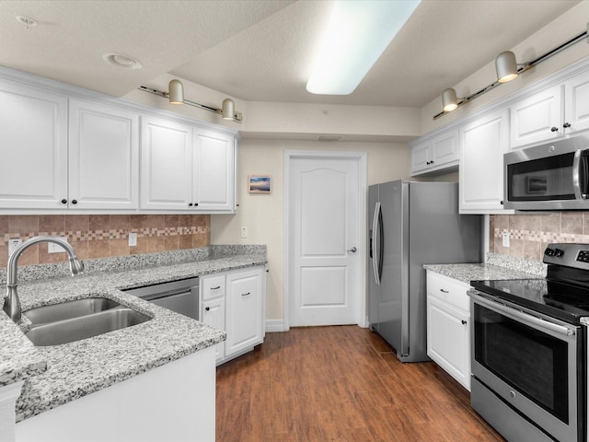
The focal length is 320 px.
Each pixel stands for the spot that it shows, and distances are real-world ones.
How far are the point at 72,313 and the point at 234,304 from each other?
1315 millimetres

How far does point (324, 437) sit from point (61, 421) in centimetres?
155

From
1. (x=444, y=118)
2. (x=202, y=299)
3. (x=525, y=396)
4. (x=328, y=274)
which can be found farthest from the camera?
(x=328, y=274)

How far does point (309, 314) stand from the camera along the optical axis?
384 centimetres

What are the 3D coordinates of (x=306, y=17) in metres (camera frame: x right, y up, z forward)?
(0.07, 1.24, 1.96)

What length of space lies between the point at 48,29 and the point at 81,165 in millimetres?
934

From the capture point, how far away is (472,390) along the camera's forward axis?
217 centimetres

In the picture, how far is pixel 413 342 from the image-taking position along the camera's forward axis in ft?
9.55

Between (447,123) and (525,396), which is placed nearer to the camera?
(525,396)

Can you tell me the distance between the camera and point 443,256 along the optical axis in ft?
9.59

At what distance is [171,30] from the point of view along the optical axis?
1518mm

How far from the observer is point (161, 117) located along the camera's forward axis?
2.66 m

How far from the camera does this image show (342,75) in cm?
243

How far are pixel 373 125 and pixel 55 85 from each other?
278cm

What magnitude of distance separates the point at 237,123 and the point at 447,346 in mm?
2769

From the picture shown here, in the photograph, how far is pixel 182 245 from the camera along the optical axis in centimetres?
320

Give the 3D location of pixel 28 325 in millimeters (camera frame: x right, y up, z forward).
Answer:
(-1102, -434, 1338)

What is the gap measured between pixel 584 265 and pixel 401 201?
1322mm

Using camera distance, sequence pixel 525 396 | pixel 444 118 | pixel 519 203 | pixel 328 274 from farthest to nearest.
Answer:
pixel 328 274
pixel 444 118
pixel 519 203
pixel 525 396

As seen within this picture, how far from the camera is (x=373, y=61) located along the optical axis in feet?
7.15

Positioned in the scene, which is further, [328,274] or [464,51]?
[328,274]

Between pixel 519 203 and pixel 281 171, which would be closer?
pixel 519 203

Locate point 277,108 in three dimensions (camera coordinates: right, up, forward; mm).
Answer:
(-179, 1182, 3379)
